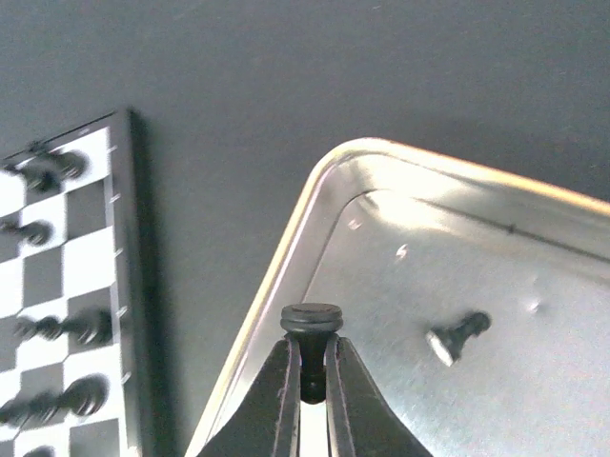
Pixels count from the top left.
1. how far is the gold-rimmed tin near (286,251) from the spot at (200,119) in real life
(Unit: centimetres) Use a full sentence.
distance from the spot at (200,119) to the gold-rimmed tin near (286,251) is roughly 13.0 cm
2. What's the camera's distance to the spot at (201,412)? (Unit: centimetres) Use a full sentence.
The range from the camera to the spot at (201,412) is 17.9 cm.
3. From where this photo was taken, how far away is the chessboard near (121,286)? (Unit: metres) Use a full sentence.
The estimated depth of the chessboard near (121,286) from the camera is 0.191 m.
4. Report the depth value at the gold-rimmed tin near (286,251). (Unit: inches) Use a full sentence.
From the viewpoint of this photo, the gold-rimmed tin near (286,251) is 5.1 in away.
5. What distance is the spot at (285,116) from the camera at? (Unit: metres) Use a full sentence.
The z-distance from the camera to the spot at (285,116) is 0.206 m.
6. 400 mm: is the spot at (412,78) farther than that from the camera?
no
